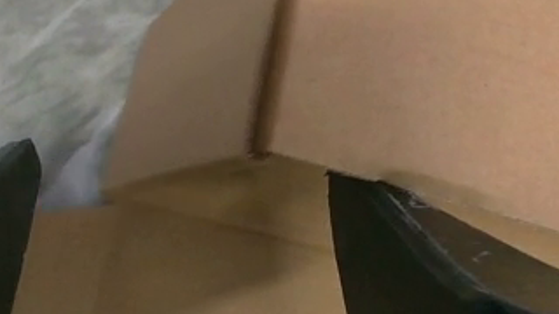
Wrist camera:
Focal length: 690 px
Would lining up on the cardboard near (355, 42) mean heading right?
Yes
